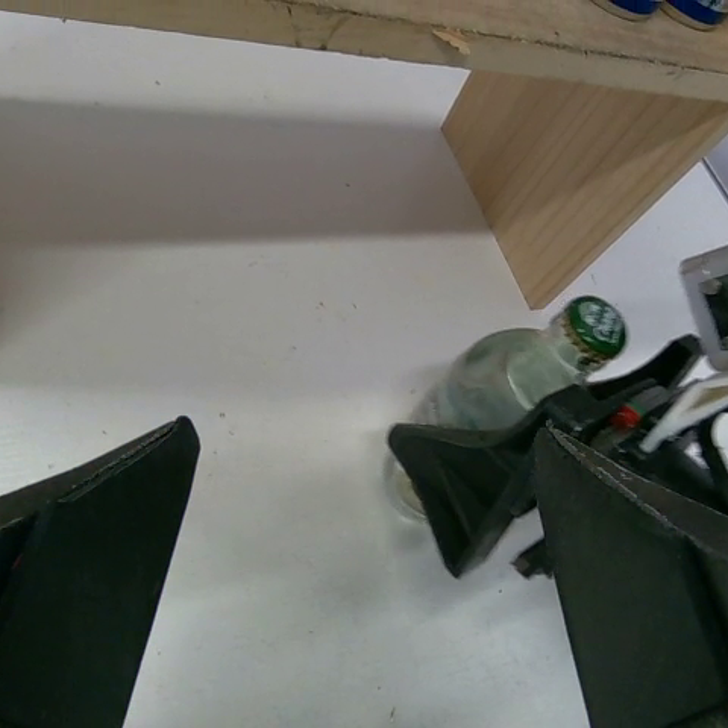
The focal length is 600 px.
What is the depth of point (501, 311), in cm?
45.4
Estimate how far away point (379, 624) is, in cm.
31.2
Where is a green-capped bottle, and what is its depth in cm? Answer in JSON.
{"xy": [514, 367], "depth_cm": 23.6}
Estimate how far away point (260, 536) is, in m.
0.31
